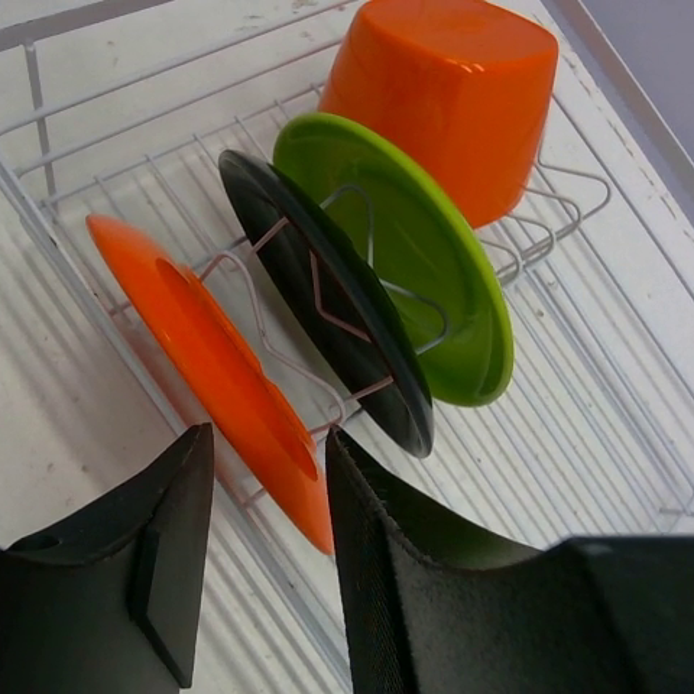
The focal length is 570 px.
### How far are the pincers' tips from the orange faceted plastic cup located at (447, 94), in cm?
16.9 cm.

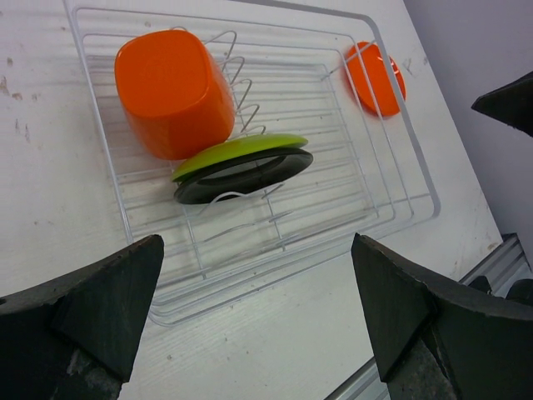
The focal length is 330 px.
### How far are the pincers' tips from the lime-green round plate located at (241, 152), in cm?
17.0 cm.

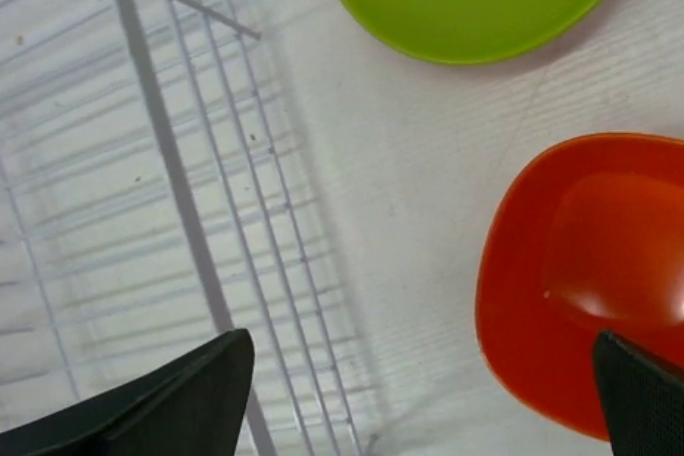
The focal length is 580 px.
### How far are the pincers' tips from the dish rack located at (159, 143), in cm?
12.0 cm.

